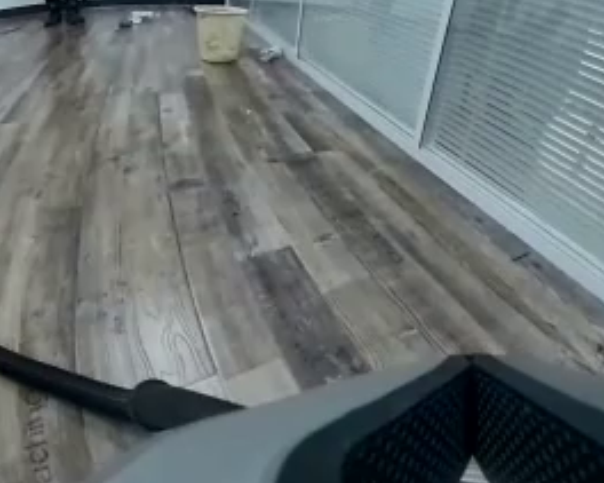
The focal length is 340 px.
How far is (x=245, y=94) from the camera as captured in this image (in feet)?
4.620

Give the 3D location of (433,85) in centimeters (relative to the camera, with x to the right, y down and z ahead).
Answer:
(36.3, -46.7, 91.8)

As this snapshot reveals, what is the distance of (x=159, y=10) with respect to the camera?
309.5 cm

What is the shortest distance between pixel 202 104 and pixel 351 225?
85.0cm

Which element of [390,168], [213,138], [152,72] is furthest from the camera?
[152,72]

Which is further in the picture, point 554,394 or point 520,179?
point 520,179

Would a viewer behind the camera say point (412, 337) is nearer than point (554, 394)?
No

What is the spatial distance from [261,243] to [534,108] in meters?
0.690

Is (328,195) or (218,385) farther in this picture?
(328,195)

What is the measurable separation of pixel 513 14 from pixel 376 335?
795 millimetres

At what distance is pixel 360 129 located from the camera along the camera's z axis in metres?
1.199

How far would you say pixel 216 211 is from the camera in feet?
2.723

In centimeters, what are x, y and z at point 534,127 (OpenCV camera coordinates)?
(53.1, -27.3, 66.0)

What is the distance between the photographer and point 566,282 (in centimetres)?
61.5

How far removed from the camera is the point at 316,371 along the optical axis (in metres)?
0.530

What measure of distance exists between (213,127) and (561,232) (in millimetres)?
1090

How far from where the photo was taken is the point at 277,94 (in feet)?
4.691

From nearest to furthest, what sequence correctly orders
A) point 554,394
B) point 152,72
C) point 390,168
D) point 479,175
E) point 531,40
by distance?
point 554,394, point 531,40, point 479,175, point 390,168, point 152,72

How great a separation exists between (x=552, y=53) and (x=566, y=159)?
25.5 centimetres

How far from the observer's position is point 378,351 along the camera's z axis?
1.797 ft

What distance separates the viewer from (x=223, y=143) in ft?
3.556

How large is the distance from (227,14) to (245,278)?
60.55 inches

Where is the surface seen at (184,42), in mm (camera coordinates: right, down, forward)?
(-810, -1172, 2091)
